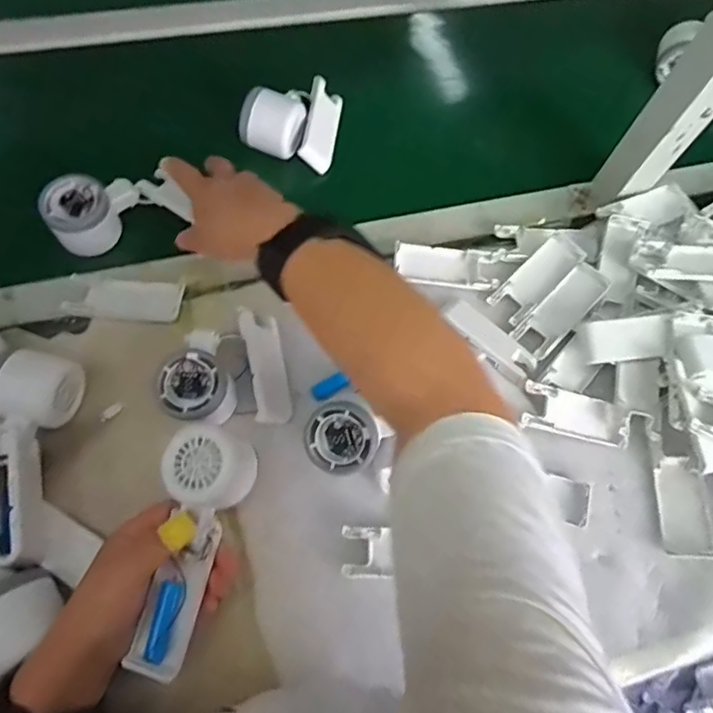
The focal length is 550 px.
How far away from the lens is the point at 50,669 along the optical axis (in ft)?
1.090

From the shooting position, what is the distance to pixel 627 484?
0.480m

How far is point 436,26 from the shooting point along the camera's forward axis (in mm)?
791

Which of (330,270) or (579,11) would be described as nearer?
(330,270)

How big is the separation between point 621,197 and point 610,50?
364mm

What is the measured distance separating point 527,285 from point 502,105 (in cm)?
46.8

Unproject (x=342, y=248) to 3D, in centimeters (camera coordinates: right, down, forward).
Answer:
(-0.9, -7.3, 37.0)

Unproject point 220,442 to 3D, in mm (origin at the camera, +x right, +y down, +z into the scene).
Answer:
(-97, 61, 388)

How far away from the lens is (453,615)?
22.3cm

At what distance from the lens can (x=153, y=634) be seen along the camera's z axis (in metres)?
0.366

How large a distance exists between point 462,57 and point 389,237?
17.61 inches

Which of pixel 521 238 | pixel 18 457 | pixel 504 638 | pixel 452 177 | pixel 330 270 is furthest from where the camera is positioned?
pixel 452 177

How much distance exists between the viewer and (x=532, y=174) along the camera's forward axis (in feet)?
2.964

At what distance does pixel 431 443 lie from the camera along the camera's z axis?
0.926ft

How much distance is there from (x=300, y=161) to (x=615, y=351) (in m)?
0.365

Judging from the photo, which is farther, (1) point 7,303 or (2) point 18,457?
(1) point 7,303

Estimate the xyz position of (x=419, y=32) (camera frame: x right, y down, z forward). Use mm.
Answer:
(91, -471, 794)

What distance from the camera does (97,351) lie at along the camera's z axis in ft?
1.577

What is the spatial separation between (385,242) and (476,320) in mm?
117

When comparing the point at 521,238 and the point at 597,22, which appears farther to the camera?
the point at 597,22

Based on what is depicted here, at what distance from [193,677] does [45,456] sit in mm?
208

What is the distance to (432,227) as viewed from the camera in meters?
0.579

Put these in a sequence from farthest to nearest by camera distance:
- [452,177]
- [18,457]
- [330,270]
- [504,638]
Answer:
[452,177]
[18,457]
[330,270]
[504,638]
